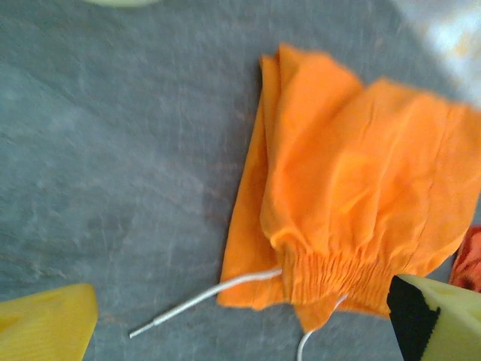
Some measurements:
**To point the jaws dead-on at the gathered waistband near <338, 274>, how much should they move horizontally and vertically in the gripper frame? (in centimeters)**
8.7 cm right, 11.6 cm down

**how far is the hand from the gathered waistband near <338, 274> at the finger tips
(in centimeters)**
19.5 cm

